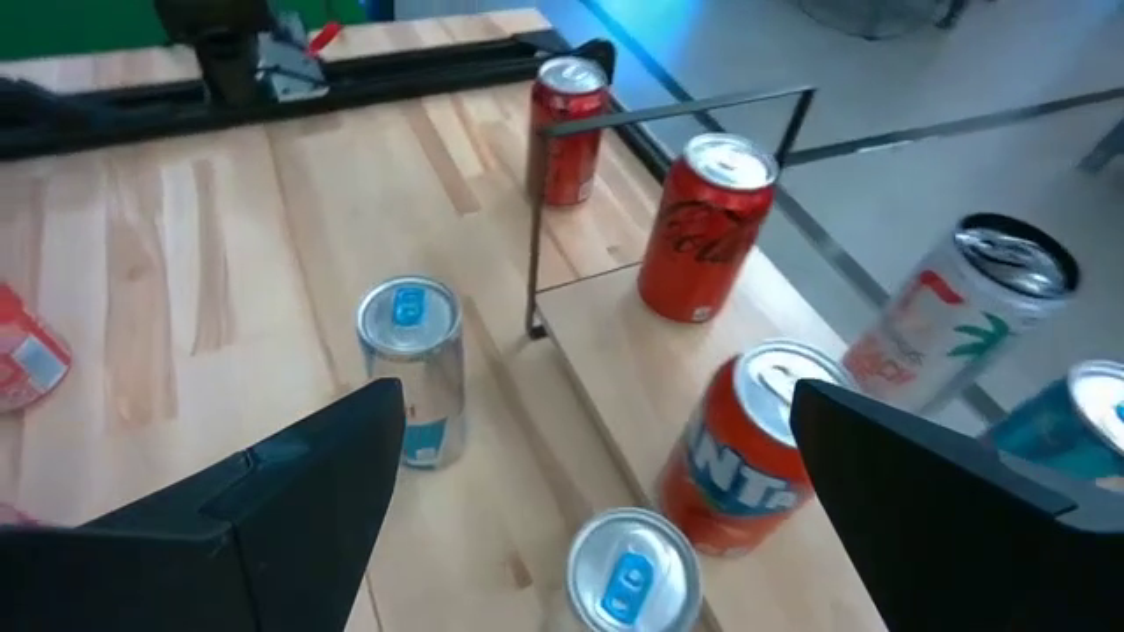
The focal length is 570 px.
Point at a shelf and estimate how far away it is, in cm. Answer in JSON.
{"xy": [613, 402], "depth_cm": 36.5}
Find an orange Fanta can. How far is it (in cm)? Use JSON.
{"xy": [764, 450], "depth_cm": 22.7}
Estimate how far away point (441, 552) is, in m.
0.340
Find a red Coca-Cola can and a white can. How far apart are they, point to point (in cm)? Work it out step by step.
Red Coca-Cola can: pixel (703, 230), depth ≈ 33.6 cm
White can: pixel (958, 313), depth ≈ 25.8 cm
Offset in the image plane ≈ 10.9 cm
Depth offset = 33.6 − 25.8 = 7.8 cm
Straight-line distance = √(offset in the image plane² + depth offset²) = √(10.9² + 7.8²) = 13.4 cm
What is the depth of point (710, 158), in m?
0.336
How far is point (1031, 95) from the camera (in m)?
2.620
